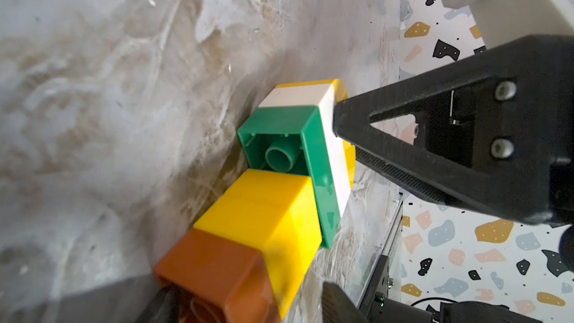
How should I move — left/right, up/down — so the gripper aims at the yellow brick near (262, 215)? 0.2 in to the right / 0.8 in up
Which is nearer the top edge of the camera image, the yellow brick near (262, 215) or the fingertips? the yellow brick near (262, 215)
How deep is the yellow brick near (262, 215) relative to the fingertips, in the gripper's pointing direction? 0.7 in
